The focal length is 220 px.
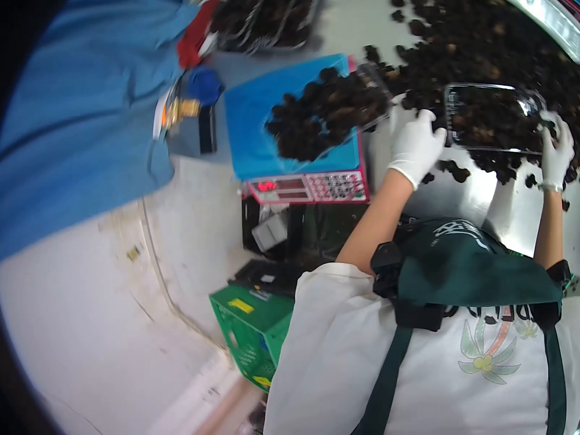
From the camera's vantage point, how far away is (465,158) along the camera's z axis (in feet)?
1.120

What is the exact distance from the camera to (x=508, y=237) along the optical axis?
33.4 centimetres

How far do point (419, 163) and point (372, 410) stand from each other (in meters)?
0.303

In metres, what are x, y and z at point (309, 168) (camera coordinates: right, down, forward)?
(0.037, -0.097, 0.433)

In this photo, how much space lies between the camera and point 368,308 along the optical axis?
200 millimetres

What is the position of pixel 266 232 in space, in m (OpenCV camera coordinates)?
(-0.163, 0.103, 1.537)

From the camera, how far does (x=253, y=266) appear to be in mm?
1076

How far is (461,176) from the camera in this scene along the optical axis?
0.354 m

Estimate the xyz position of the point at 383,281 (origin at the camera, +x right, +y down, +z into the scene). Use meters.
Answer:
(0.094, 0.066, 0.208)

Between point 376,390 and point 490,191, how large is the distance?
17.78 inches

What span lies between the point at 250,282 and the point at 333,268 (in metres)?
0.748

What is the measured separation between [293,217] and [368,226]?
101.0cm

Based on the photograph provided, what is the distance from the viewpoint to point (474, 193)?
13.78 inches

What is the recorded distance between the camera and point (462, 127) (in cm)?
28.4

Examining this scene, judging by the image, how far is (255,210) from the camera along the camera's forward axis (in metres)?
1.652

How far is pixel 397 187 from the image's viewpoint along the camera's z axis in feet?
0.919

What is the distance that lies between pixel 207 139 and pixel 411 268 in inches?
26.59
